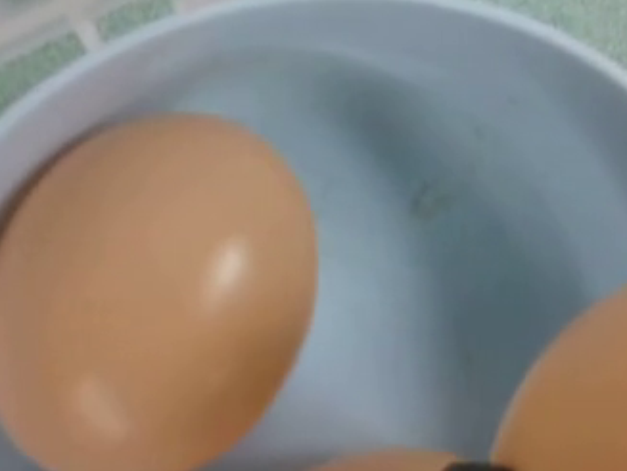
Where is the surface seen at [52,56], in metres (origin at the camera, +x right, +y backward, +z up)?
(-0.040, -0.181, 0.028)

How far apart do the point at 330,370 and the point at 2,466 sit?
56 mm

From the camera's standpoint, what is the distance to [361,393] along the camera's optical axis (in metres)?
0.20

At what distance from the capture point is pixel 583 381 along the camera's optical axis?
11.5 centimetres

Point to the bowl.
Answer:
(476, 165)

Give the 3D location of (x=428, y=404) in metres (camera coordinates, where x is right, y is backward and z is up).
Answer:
(0.020, -0.200, -0.029)

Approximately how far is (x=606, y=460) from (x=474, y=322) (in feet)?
0.29

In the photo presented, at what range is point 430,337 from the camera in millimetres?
199

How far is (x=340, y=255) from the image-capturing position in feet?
0.64

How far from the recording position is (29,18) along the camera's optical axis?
178mm

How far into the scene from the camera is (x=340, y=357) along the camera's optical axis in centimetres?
19.7

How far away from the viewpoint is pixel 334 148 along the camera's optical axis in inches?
7.51

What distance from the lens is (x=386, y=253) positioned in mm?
196
